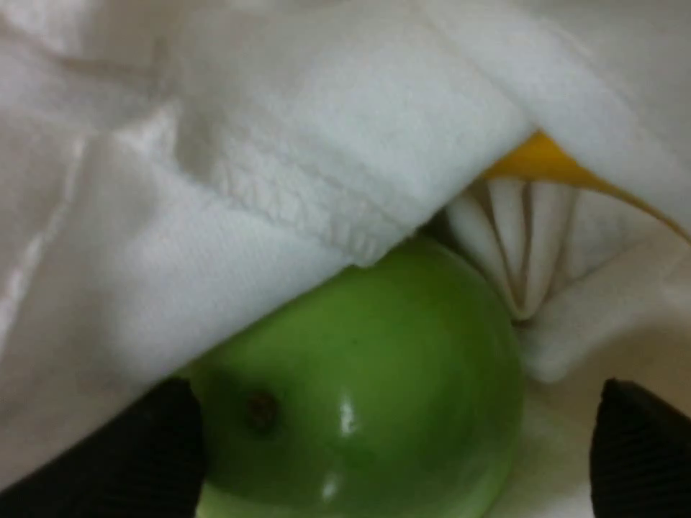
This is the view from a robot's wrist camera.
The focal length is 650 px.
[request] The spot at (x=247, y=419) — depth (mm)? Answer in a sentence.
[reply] The camera is 109 millimeters from the spot at (x=247, y=419).
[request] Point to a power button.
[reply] I'd need a view that shows the power button, and this one doesn't.
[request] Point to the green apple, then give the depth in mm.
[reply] (x=366, y=381), 106 millimeters
